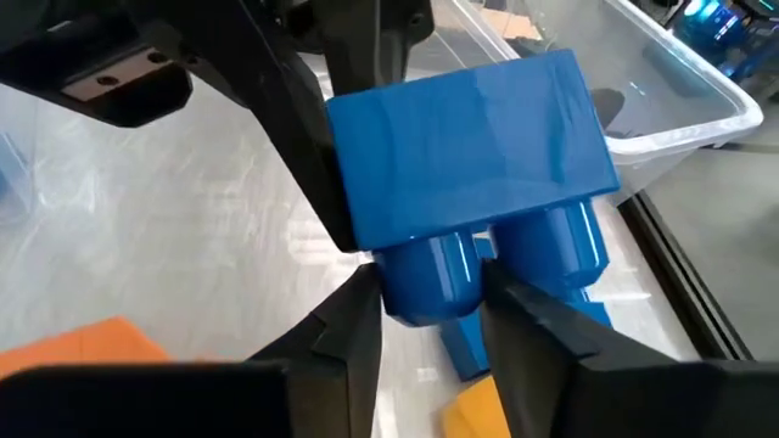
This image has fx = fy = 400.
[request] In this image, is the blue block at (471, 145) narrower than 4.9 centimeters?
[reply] Yes.
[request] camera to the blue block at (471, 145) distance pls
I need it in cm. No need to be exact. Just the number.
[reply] 9
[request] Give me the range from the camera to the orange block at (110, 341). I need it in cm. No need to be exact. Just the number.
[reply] 21
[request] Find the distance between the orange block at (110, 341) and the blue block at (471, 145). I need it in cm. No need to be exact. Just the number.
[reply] 22
